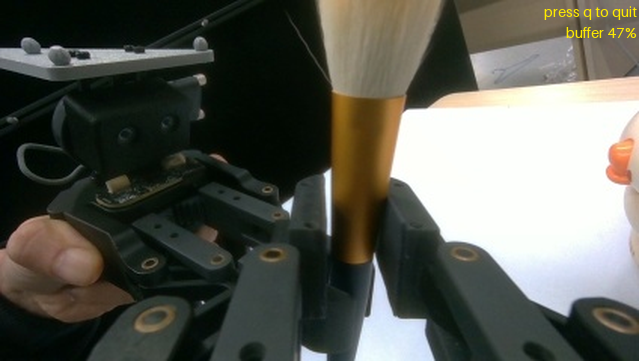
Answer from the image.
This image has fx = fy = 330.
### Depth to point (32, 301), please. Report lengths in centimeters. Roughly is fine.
17 centimetres, roughly.

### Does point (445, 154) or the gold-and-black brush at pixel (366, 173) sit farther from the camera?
That's point (445, 154).

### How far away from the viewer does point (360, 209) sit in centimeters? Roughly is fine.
Around 9 centimetres.

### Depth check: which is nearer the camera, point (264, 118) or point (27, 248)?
That would be point (27, 248).

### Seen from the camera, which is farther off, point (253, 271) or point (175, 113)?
That's point (175, 113).

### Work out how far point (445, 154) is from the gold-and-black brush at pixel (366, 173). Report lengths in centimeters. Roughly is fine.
My estimate is 36 centimetres.

